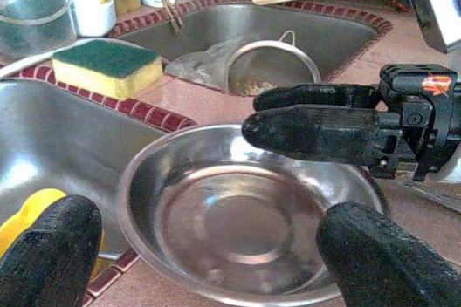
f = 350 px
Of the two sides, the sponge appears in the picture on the left.
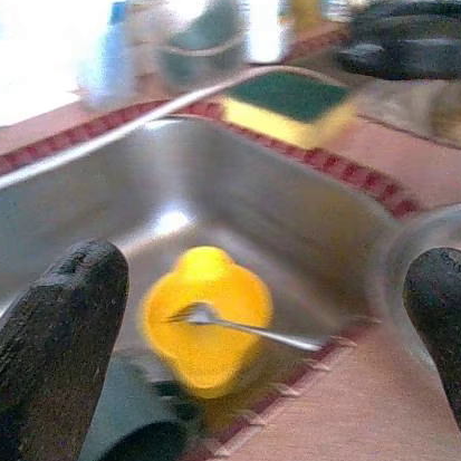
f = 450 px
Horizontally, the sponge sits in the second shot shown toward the right.
